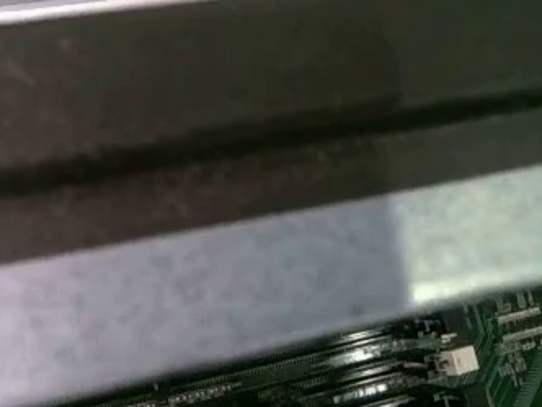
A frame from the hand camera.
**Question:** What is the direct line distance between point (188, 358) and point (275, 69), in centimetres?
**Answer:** 1.5 centimetres

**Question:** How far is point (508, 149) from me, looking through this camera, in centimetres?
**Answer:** 3.7 centimetres

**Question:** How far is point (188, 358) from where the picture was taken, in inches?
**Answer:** 1.2 inches

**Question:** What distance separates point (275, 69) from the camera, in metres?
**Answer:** 0.034 metres

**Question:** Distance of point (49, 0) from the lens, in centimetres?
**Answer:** 20.4 centimetres

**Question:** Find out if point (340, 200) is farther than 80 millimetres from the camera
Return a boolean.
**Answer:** false

